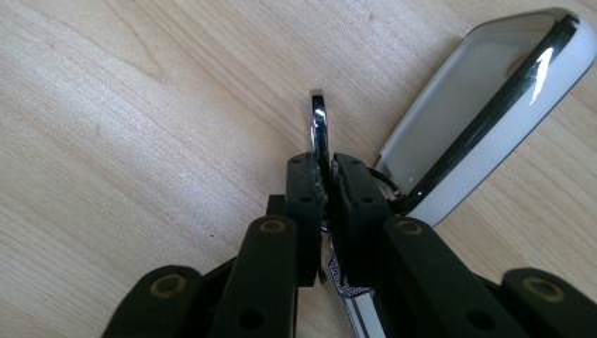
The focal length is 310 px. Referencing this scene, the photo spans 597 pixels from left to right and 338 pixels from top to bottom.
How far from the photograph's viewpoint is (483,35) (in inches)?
3.93

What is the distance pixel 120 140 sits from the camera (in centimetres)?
10.9

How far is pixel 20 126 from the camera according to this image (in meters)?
0.106

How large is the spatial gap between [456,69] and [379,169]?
0.140 ft

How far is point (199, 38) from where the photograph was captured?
4.11 inches

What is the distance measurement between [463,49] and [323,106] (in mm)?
53

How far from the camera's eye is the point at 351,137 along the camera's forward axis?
11.3 cm

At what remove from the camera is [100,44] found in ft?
0.339

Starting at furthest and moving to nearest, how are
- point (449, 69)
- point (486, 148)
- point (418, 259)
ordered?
point (449, 69) → point (486, 148) → point (418, 259)

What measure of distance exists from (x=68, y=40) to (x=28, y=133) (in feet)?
0.116

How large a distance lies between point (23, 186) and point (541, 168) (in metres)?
0.194

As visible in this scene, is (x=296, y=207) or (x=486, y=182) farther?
(x=486, y=182)

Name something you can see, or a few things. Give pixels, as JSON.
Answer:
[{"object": "shiny metal key ring", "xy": [318, 123]}]

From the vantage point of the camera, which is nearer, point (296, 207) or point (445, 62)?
point (296, 207)

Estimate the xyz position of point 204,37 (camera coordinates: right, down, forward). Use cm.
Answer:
(-3.2, -4.5, 10.4)

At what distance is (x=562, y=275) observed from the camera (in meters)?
0.127

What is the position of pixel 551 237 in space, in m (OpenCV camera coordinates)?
(0.104, 0.028, 0.124)

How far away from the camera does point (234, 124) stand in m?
0.110
